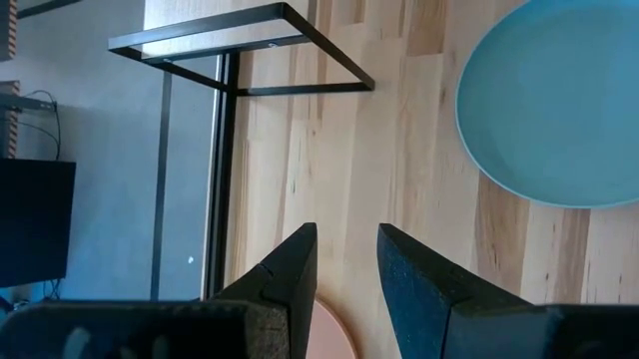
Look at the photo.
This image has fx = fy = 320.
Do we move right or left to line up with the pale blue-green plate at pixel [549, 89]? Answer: right
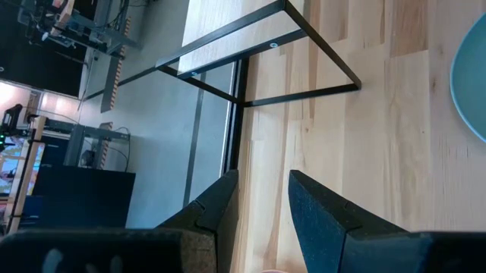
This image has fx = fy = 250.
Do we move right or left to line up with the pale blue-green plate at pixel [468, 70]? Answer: right
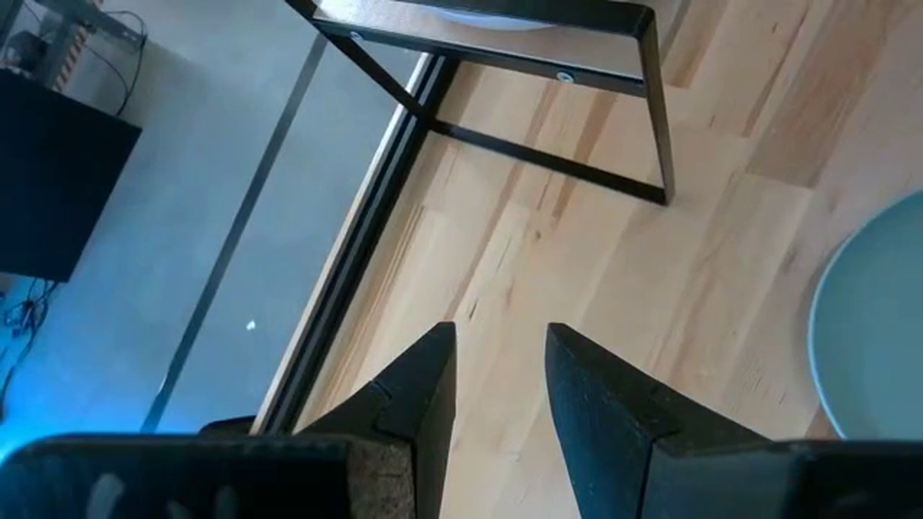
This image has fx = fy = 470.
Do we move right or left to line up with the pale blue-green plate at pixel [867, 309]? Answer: right
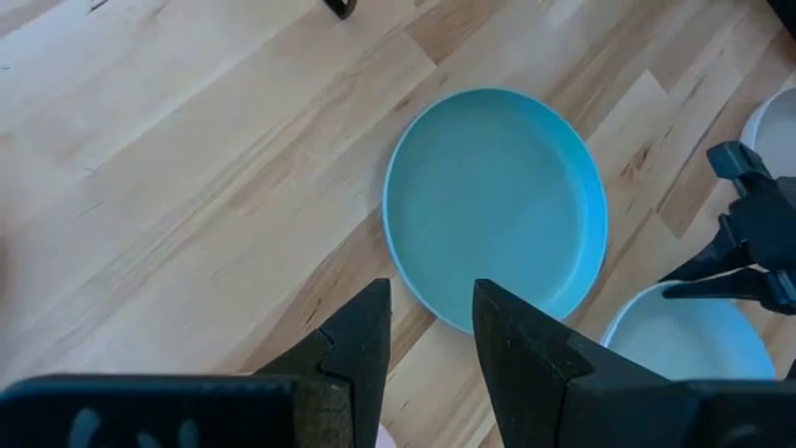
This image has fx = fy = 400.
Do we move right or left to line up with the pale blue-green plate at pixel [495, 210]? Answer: right
